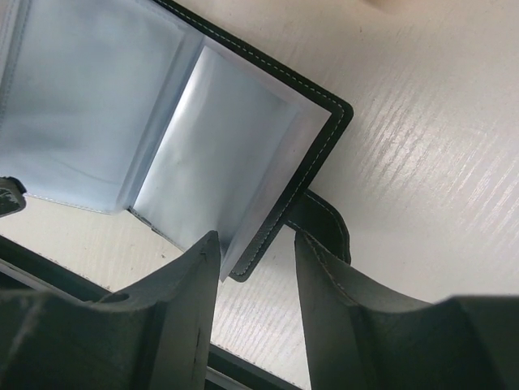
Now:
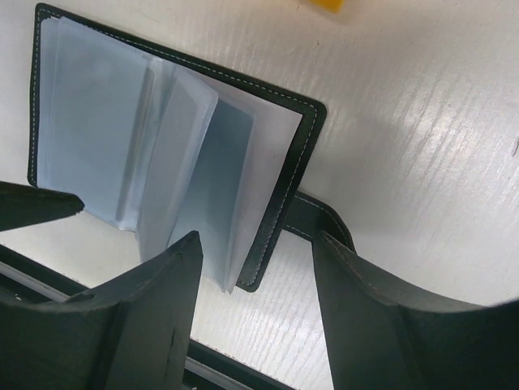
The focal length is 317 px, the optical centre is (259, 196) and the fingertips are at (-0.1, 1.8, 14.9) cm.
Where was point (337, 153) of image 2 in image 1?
[352, 154]
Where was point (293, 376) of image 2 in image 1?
[287, 369]
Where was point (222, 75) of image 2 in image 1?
[252, 55]
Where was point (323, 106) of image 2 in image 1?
[350, 108]
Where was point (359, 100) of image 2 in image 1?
[386, 103]
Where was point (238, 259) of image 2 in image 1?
[237, 249]
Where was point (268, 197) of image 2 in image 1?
[281, 190]
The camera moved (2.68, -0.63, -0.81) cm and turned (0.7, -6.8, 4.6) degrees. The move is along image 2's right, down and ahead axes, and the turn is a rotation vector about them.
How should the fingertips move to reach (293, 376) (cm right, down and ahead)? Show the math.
Same point in image 1: (287, 369)
Lens distortion: small
With the camera's turn undone = (287, 369) rotated by (-0.7, 6.8, -4.6) degrees = (340, 373)
Parallax in x = 340 - 293 = 47 px
Pixels from centre = 340 - 259 = 81 px
Depth = (focal length * move right - pixels from centre * move ahead) / parallax = (317 * 2.68 - 81 * (-0.81)) / 47 = (849.56 - (-65.61)) / 47 = 915.17 / 47 = 19.5 cm
Right of the camera = (x - centre x) * depth / focal length = (293 - 259) * 19.5 / 317 = 2.1 cm
Down from the camera = (y - centre y) * depth / focal length = (376 - 196) * 19.5 / 317 = 11.1 cm
From the fingertips = (right, down, depth) - fingertips = (2.1, 11.1, 19.5) - (-0.1, 1.8, 14.9) = (2.2, 9.3, 4.6) cm
If I closed now, would that point be between the fingertips? no
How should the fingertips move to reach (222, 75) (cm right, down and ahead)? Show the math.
Same point in image 1: (252, 55)
Lens distortion: small
With the camera's turn undone = (252, 55) rotated by (-0.7, 6.8, -4.6) degrees = (278, 59)
Parallax in x = 278 - 222 = 56 px
Pixels from centre = 278 - 259 = 19 px
Depth = (focal length * move right - pixels from centre * move ahead) / parallax = (317 * 2.68 - 19 * (-0.81)) / 56 = (849.56 - (-15.39)) / 56 = 864.95 / 56 = 15.4 cm
Right of the camera = (x - centre x) * depth / focal length = (222 - 259) * 15.4 / 317 = -1.8 cm
Down from the camera = (y - centre y) * depth / focal length = (75 - 196) * 15.4 / 317 = -5.9 cm
From the fingertips = (right, down, depth) - fingertips = (-1.8, -5.9, 15.4) - (-0.1, 1.8, 14.9) = (-1.7, -7.7, 0.5) cm
If I closed now, would that point be between the fingertips? no
